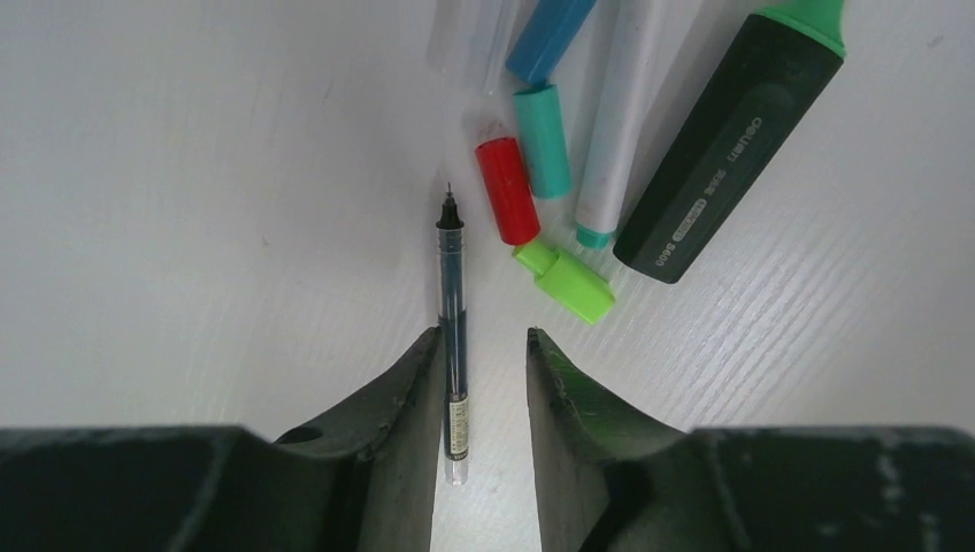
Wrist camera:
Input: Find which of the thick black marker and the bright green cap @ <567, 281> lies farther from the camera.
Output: the bright green cap
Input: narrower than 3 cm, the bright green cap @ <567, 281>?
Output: yes
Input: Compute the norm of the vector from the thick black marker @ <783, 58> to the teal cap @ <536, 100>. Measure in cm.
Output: roughly 6 cm
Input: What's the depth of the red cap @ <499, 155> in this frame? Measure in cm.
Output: roughly 14 cm
